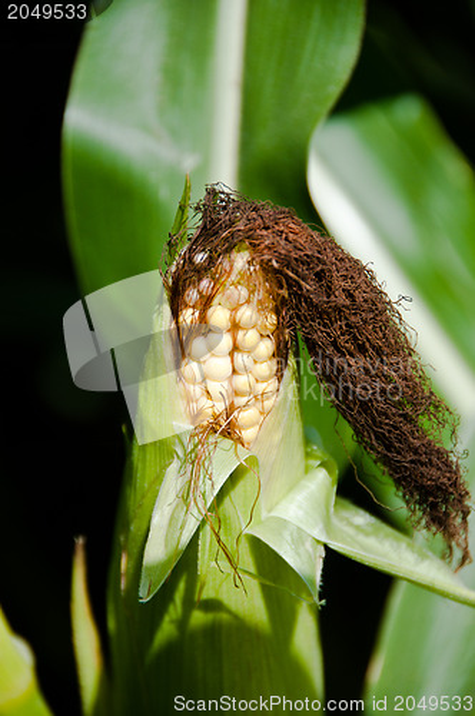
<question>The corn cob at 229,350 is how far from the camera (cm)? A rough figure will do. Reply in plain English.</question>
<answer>34cm, roughly.</answer>
